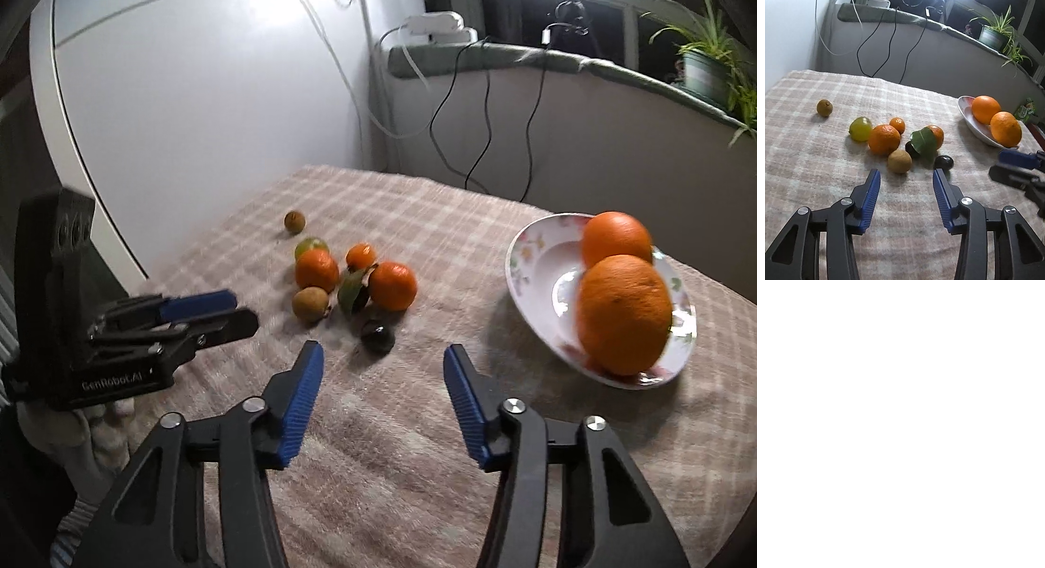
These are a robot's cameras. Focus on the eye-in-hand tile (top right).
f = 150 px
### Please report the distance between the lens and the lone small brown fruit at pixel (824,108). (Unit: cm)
19.9 cm

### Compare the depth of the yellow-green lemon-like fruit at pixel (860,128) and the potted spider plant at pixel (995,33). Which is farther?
the potted spider plant

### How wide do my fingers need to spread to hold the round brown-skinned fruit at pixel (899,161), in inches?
1.1 in

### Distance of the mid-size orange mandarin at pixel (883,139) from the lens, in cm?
17.5 cm

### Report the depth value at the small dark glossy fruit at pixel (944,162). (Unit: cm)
19.1 cm

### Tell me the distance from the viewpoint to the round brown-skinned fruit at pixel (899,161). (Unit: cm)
16.8 cm

